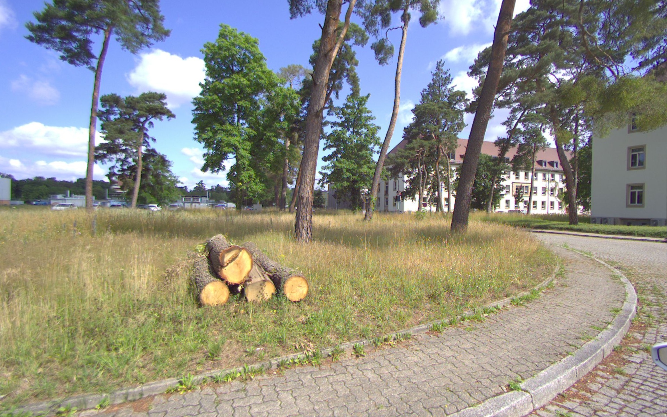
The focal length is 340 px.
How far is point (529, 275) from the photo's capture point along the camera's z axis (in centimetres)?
679

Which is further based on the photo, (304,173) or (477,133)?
(477,133)

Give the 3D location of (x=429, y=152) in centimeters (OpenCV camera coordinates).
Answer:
(1604, -969, 5876)

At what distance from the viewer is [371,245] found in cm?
851

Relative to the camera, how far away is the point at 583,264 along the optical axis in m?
9.03

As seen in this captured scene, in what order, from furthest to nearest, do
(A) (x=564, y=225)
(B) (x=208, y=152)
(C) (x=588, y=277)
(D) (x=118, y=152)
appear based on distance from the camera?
(D) (x=118, y=152), (B) (x=208, y=152), (A) (x=564, y=225), (C) (x=588, y=277)

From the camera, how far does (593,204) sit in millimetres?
36832

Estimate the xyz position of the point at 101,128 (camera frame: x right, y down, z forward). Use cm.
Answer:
(-2349, -791, 3424)

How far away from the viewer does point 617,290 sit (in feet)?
20.5

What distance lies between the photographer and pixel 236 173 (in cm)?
3336

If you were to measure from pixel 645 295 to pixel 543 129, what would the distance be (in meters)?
6.83

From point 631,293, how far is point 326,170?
34.3 metres

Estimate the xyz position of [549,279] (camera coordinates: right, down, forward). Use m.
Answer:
(4.32, 1.33, 6.92)

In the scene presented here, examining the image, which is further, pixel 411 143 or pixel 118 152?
pixel 411 143

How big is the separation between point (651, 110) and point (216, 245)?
12.4 m

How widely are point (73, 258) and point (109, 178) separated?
38.6 m

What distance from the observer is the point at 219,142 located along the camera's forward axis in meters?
31.9

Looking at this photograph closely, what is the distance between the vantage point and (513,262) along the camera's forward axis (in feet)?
23.7

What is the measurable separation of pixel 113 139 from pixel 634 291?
40.8 meters

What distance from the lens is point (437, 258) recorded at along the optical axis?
6623 mm

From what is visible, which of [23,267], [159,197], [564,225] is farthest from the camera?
[159,197]

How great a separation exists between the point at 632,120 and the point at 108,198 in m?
74.0

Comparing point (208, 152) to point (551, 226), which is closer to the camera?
point (551, 226)
